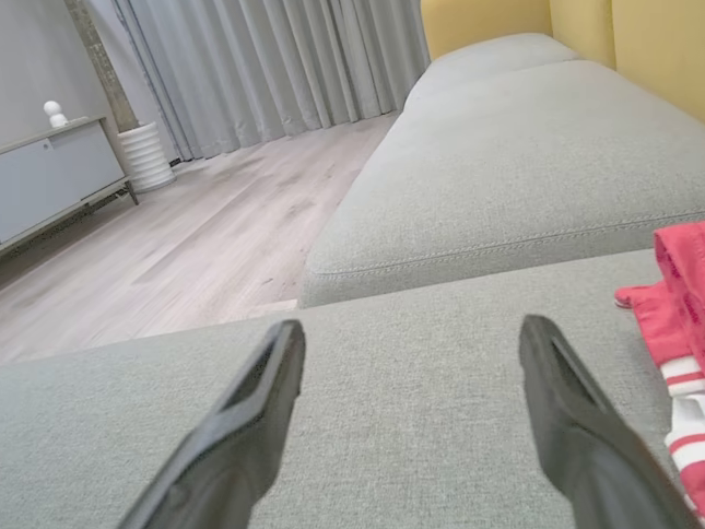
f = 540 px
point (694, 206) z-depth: 50.2cm
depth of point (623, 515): 6.4cm
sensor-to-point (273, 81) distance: 383.5cm
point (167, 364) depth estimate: 42.3cm
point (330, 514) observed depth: 23.0cm
